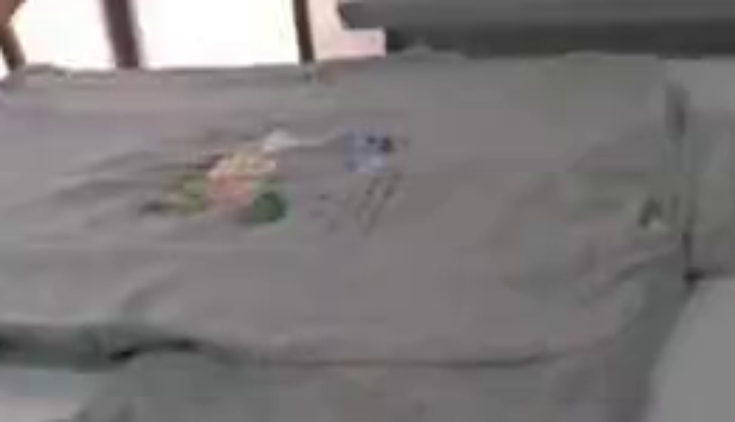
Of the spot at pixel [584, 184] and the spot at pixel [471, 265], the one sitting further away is the spot at pixel [584, 184].
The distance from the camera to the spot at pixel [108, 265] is eighteen inches.
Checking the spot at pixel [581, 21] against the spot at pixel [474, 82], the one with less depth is the spot at pixel [474, 82].
